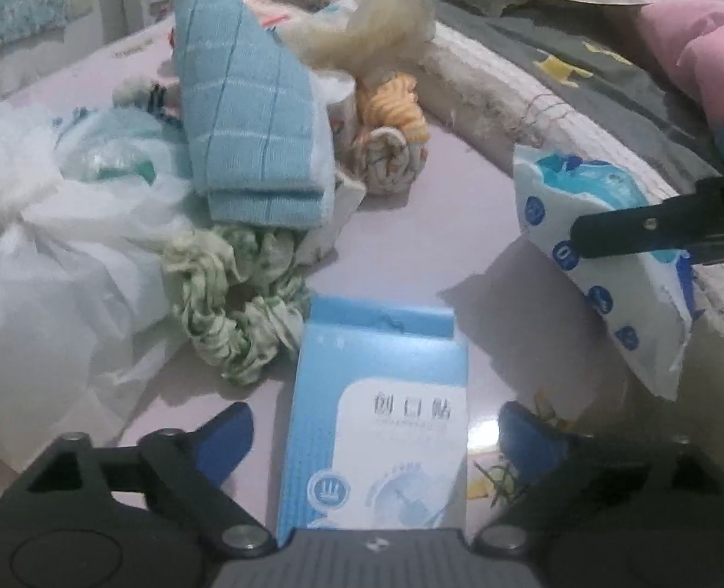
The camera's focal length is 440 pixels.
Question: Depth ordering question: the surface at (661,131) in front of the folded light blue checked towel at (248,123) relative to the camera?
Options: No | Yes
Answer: No

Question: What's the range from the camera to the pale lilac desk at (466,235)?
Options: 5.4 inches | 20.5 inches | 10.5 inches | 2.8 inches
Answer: 10.5 inches

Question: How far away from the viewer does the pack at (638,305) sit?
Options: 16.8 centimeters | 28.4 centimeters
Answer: 16.8 centimeters

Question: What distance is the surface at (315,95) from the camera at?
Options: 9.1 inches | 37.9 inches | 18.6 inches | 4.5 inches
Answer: 9.1 inches

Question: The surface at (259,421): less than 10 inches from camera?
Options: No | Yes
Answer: Yes

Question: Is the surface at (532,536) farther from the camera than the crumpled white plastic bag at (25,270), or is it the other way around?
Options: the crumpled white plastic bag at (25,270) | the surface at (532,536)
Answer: the crumpled white plastic bag at (25,270)

